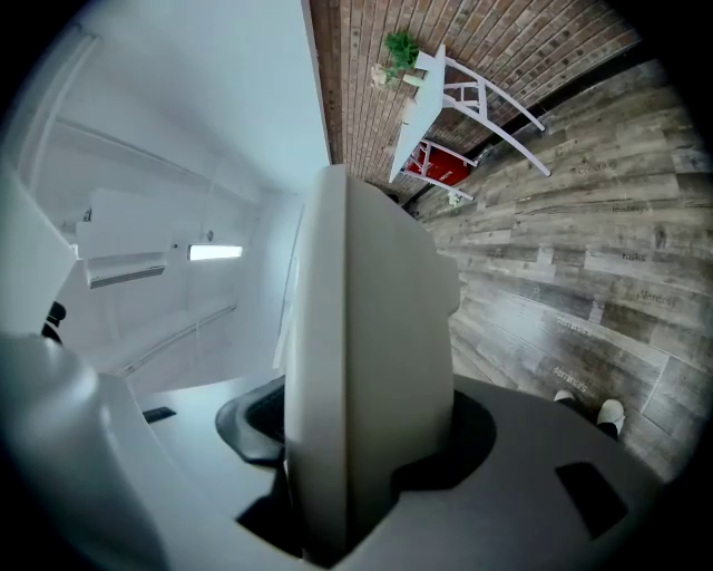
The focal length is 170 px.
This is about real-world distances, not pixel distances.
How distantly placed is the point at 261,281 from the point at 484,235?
4.02 meters

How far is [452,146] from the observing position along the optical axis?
114.9 cm

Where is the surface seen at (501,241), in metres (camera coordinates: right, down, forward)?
(0.940, -0.256, 0.843)

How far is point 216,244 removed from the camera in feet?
7.51

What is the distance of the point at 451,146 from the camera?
115.7 cm

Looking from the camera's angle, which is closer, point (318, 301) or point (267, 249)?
point (318, 301)

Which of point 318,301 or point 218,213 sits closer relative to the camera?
point 318,301

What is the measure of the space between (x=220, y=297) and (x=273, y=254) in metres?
1.54

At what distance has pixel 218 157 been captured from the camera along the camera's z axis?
168.7 centimetres

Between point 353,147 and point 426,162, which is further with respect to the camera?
point 353,147

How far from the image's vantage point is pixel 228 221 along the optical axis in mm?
2528

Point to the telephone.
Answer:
(367, 357)

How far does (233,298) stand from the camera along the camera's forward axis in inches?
141.93

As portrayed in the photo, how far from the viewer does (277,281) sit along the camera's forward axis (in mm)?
3603

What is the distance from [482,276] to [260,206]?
4200 millimetres

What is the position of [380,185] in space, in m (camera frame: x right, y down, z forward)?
(0.436, -1.582, 2.513)

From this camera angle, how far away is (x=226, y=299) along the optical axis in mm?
3384

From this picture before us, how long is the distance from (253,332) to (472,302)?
441.3 cm
